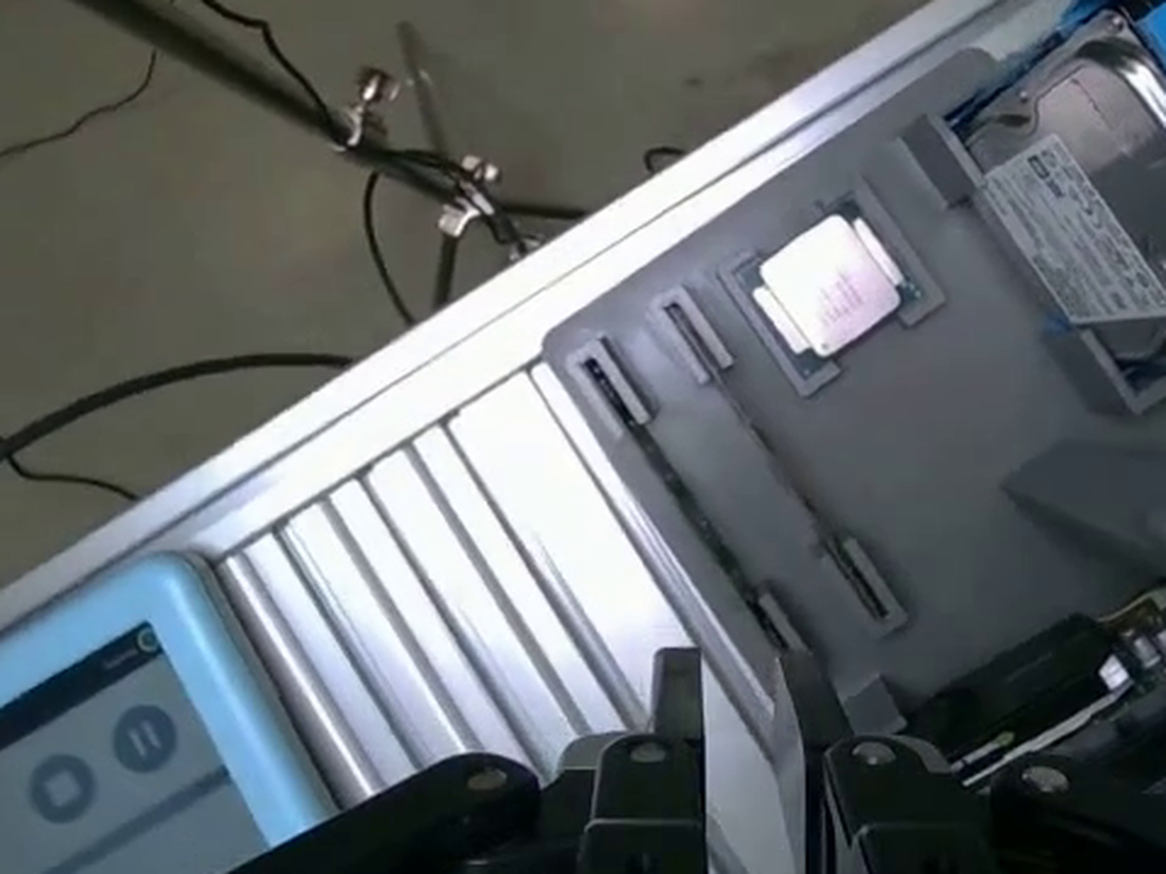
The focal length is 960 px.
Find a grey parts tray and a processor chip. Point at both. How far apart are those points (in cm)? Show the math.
Grey parts tray: pixel (901, 434), depth ≈ 36.0 cm
Processor chip: pixel (833, 283), depth ≈ 35.0 cm
Gap across the image ≈ 6.3 cm
Depth gap = 36.0 − 35.0 = 1.0 cm
Straight-line distance = √(gap across the image² + depth gap²) = √(6.3² + 1.0²) = 6.4 cm
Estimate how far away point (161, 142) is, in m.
1.25
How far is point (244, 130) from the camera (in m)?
1.24
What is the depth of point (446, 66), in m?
1.24
